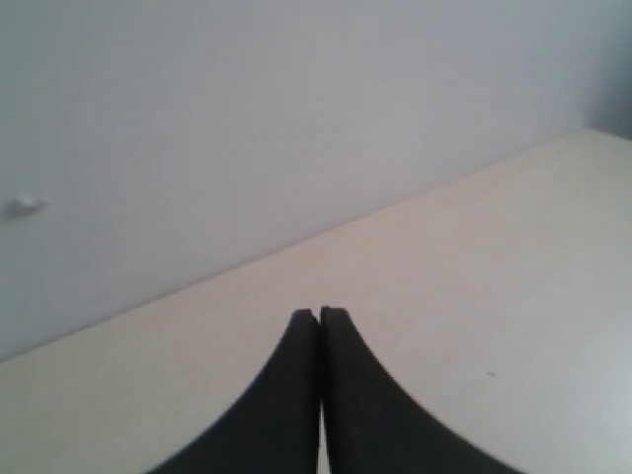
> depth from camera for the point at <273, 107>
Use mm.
The camera is 415 mm from the point at <273, 107>.
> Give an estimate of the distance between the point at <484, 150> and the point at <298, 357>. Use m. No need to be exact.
It comes to 0.63 m.
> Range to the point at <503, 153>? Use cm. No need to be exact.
That's 70 cm.
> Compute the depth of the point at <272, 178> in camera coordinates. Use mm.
That's 454 mm.
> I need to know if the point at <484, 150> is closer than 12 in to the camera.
no
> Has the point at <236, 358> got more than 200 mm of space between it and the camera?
yes
